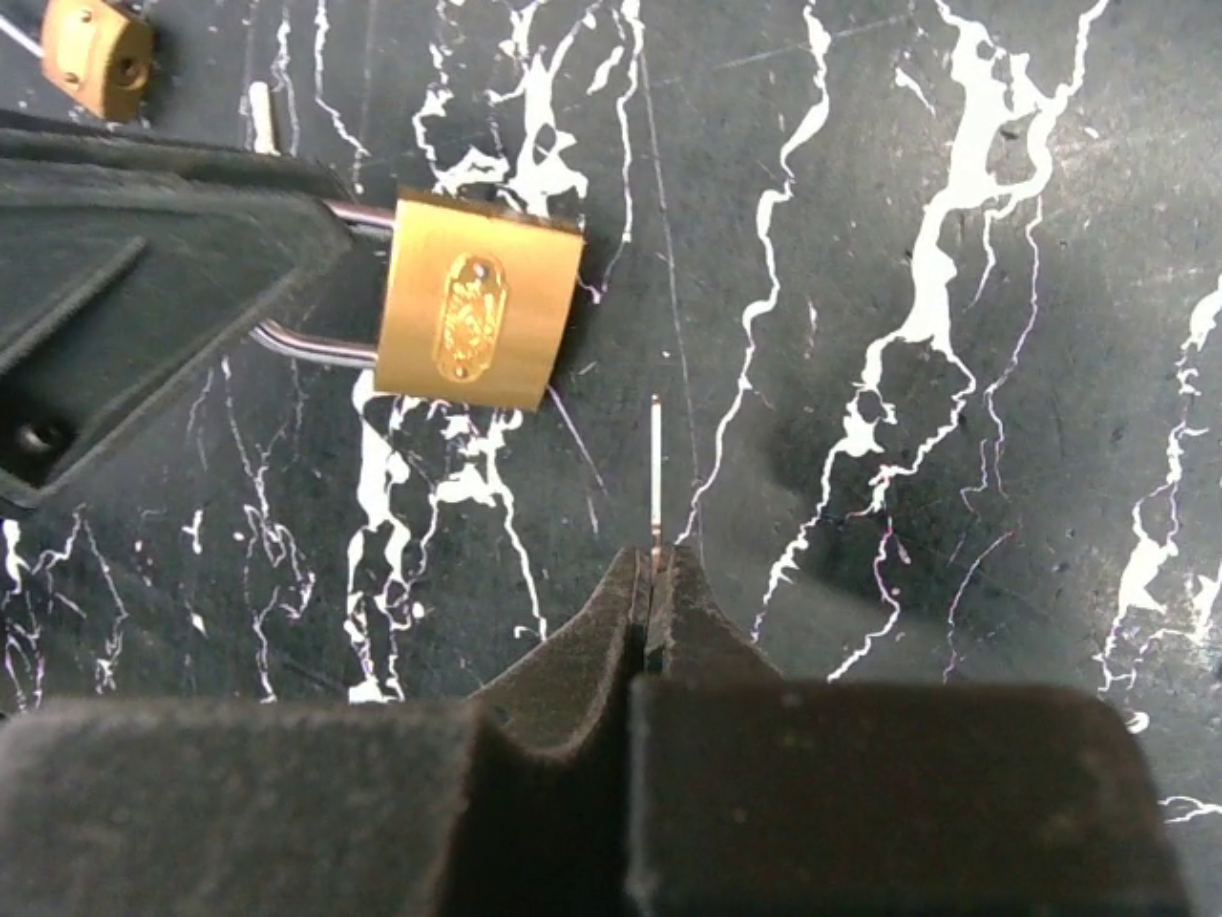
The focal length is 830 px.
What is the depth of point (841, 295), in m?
0.182
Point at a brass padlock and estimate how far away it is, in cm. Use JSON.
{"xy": [94, 37], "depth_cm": 22.6}
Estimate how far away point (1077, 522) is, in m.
0.174
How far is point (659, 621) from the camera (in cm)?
10.5
